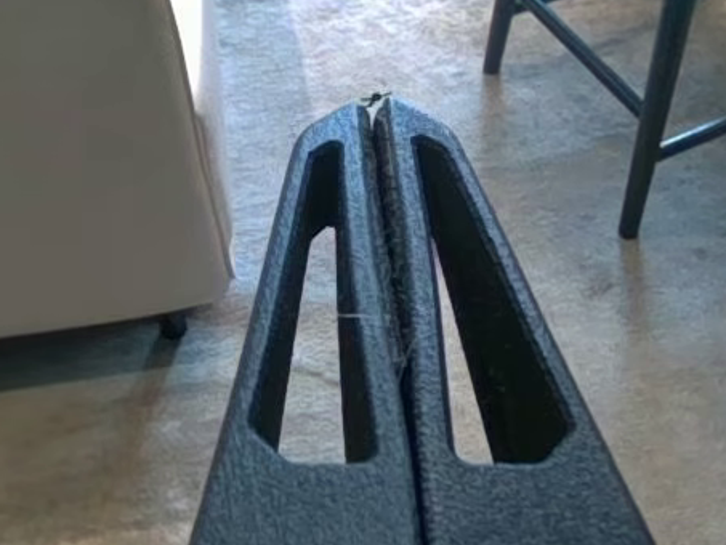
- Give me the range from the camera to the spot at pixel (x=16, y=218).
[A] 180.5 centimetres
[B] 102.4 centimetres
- B
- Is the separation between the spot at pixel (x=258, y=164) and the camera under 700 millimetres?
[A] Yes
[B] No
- B
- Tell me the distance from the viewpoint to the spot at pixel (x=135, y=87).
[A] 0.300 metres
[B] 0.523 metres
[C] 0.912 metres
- C
